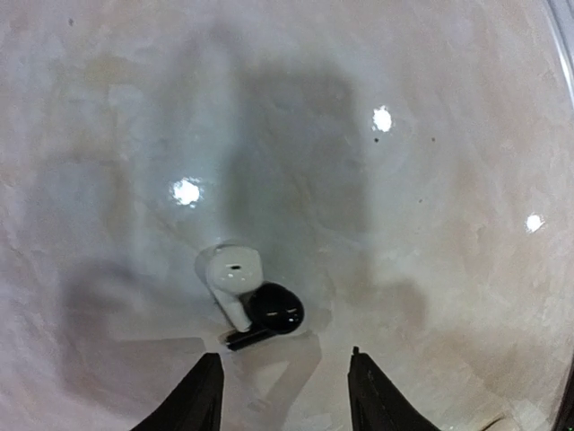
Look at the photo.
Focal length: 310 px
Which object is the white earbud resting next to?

The white earbud is resting next to a black earbud.

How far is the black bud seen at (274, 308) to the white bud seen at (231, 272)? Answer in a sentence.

Taking depth into account, the black bud seen at (274, 308) and the white bud seen at (231, 272) are 1.8 cm apart.

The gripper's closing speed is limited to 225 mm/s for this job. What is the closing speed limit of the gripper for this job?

225 mm/s.

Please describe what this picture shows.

The picture shows a white earbud and a black earbud lying together on a glossy, pale marbled surface, with two dark gripper fingers at the bottom edge.

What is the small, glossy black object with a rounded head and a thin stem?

A black wireless earbud.

